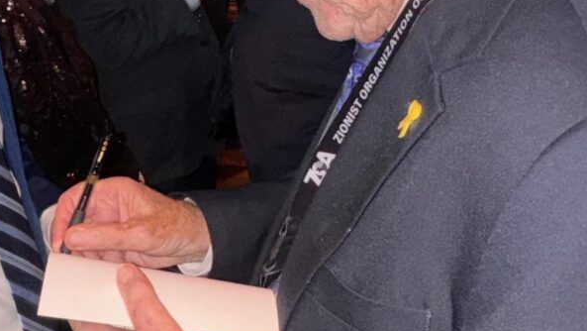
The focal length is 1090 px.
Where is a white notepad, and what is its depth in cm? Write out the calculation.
Pixel: (176, 294)
Edge pixels: (44, 283), (277, 320)
Size in pixels = √((277 - 44)² + (320 - 283)²) = 236 px
Actual size ≈ 18.9 cm
Distance = focal length · actual size / size in pixels = 1090 · 18.9 / 236 = 87.3 cm
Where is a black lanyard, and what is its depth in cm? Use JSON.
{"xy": [405, 22], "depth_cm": 78.1}
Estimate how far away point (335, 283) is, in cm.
76.0
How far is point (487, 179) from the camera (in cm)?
66.9
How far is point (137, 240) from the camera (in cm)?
106.3
